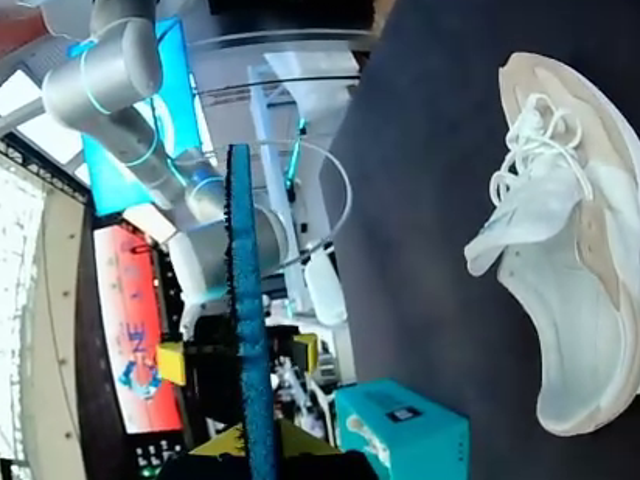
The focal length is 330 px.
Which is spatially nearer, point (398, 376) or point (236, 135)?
point (398, 376)

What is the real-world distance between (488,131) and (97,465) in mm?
6790

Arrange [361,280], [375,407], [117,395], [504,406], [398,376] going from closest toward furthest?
[504,406] < [375,407] < [398,376] < [361,280] < [117,395]

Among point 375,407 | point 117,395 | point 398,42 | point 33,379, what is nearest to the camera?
point 398,42

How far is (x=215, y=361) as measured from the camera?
28.9 cm

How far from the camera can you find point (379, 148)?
0.629 meters

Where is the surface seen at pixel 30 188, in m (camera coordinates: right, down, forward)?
(-4.787, -1.147, 3.939)

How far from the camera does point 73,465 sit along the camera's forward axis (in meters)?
3.353

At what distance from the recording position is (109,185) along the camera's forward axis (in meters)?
1.464

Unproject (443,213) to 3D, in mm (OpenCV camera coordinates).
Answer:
(181, -43, 459)

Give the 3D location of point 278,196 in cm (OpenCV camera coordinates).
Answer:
(-29.0, -31.6, 235.0)

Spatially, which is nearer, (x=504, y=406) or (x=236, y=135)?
(x=504, y=406)

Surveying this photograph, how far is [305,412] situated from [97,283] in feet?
17.419

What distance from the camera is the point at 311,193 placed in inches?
185.89

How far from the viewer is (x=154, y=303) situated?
6.001 meters

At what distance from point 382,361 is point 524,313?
51.9cm

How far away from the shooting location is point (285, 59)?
78.91 inches

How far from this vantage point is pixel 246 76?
2599 mm

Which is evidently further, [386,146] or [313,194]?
[313,194]

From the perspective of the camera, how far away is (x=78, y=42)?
1195 mm

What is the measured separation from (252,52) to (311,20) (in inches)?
15.90

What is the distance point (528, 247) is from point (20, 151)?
566.0 cm

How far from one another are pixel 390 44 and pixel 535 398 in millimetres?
547
